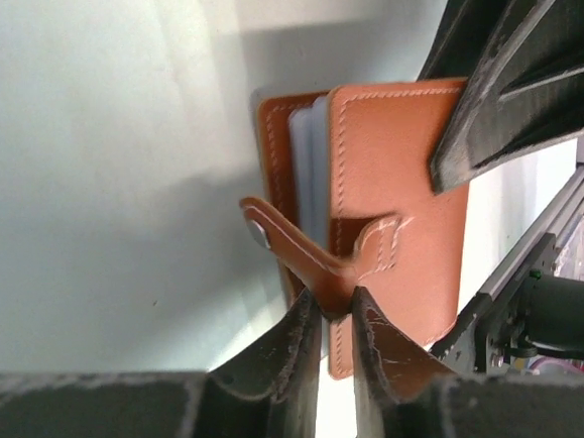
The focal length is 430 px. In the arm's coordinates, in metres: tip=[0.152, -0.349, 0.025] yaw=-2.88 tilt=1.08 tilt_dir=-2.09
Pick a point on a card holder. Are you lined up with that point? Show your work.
Card holder: at (392, 252)
Where the gripper would land if lowered straight down: (293, 285)
Offset right in the image ~ 0.012 m
Offset up in the image ~ 0.015 m
Image right, in the arm's axes = (cos(yaw), sin(yaw)) = (cos(-2.88), sin(-2.88)) = (-0.966, -0.259)
Image up, in the arm's axes = (-sin(yaw), cos(yaw)) = (0.259, -0.966)
Move = offset right * image right + offset up * image up = 0.012 * (-0.966, -0.259) + 0.015 * (0.259, -0.966) = (-0.008, -0.018) m
Target = tip + move = (0.152, -0.349) + (-0.008, -0.018) = (0.144, -0.367) m
Length of the move = sqrt((-0.008)**2 + (-0.018)**2) = 0.01970 m
Lined up (within 0.02 m)? 0.01970 < 0.02, so yes
